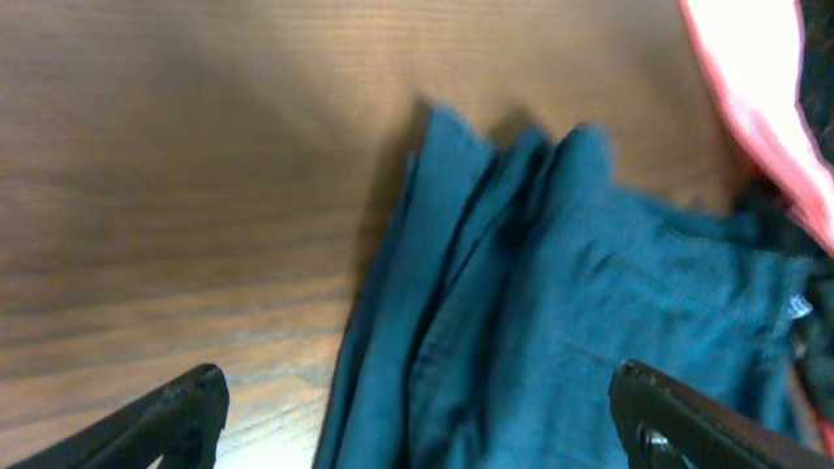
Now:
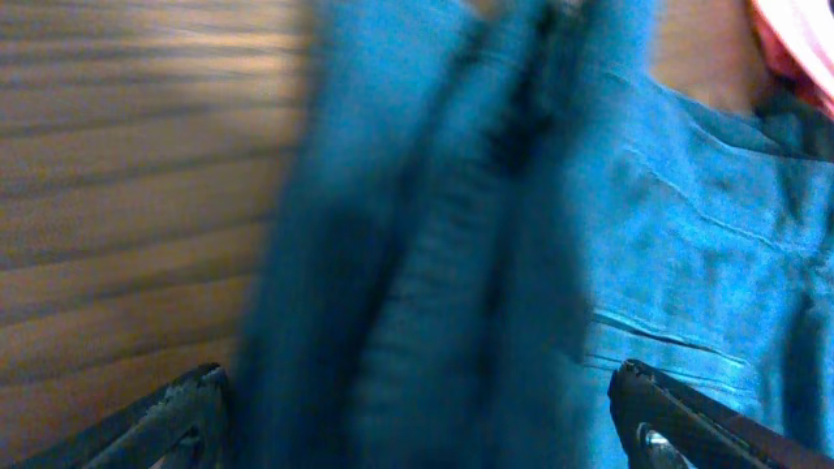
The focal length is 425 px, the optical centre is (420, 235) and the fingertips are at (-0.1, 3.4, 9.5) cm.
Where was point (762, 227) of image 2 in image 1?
[718, 298]
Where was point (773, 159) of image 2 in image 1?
[730, 247]
